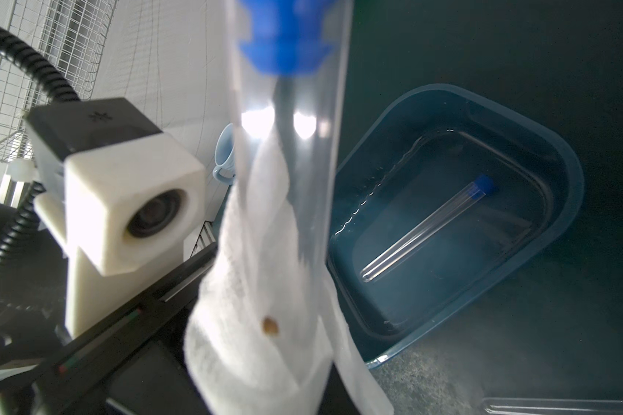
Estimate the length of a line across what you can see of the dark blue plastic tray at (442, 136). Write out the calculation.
True size ≈ 16.4 cm
Opposite edges: (374, 124), (491, 287)
Apparent size = √((491 − 374)² + (287 − 124)²) = 201 px
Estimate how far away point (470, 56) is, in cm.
27.6
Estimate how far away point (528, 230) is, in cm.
20.2
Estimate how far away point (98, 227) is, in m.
0.064
